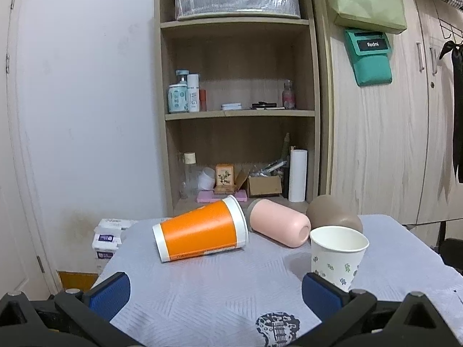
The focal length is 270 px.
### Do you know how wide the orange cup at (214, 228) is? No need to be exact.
7 cm.

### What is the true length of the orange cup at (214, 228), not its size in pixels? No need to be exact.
14 cm.

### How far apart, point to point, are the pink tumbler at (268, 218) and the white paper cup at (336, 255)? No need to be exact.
19 cm.

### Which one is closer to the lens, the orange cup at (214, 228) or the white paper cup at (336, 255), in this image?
The white paper cup.

